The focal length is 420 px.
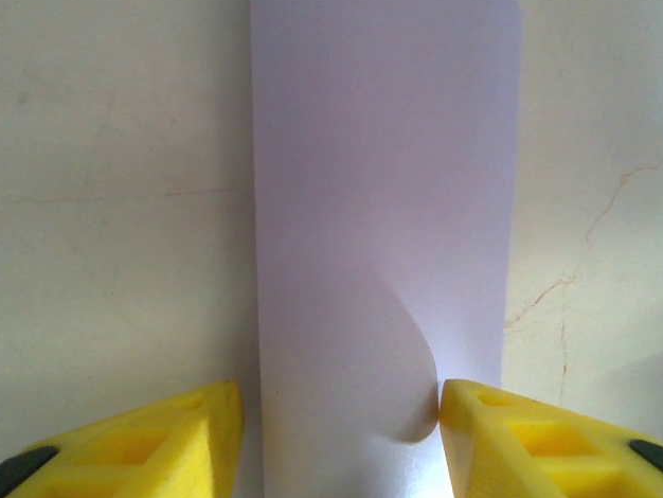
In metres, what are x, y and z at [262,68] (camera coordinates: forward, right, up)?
(0.092, -0.015, 0.040)

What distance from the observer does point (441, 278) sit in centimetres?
11.7

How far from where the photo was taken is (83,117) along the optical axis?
0.081m

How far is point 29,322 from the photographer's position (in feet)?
0.271

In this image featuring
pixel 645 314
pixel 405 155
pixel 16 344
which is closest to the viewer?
pixel 16 344

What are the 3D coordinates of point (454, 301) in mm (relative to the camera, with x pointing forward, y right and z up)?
(123, 37, -16)

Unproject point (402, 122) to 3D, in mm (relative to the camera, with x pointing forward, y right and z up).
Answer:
(105, 18, 32)

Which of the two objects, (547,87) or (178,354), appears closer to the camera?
(178,354)

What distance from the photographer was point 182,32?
0.285 feet

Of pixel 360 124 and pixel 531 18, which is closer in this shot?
pixel 360 124

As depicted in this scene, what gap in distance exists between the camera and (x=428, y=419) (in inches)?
3.92

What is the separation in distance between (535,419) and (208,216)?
0.250 ft

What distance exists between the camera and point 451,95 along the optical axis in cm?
11.2

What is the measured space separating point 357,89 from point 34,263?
0.255 ft

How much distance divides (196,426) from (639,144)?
0.589ft

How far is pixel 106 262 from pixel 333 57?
2.63 inches

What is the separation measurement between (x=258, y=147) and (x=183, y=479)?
0.218ft

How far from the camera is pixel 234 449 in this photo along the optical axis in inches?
3.50

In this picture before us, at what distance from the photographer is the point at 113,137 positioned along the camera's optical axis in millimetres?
84

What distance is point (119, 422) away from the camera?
72mm

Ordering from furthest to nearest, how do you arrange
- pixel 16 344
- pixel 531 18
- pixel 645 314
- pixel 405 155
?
pixel 645 314 > pixel 531 18 > pixel 405 155 > pixel 16 344

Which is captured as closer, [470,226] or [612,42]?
[470,226]

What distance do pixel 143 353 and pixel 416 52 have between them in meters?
0.097
